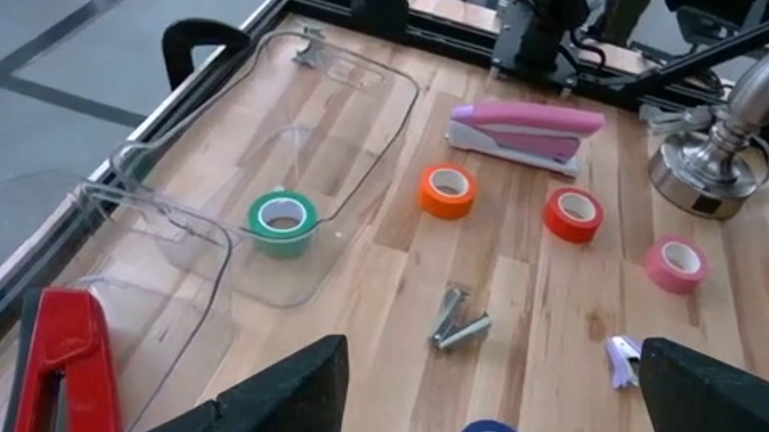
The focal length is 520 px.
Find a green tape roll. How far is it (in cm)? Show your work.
Position in the image: (281, 209)
Endpoints: (248, 224), (315, 224)
Apparent size = 315 − 248 = 67 px
Physical size ≈ 5.9 cm
Depth = focal length × physical size / apparent size = 520 × 5.9 / 67 = 45.8 cm
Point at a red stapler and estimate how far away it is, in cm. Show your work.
Position in the image: (61, 428)
Endpoints: (16, 370), (115, 385)
Apparent size = √((115 − 16)² + (385 − 370)²) = 100 px
Physical size ≈ 6.2 cm
Depth = focal length × physical size / apparent size = 520 × 6.2 / 100 = 32.2 cm
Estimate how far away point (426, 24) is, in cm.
77.7
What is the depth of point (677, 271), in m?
0.538
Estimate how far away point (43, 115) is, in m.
1.700
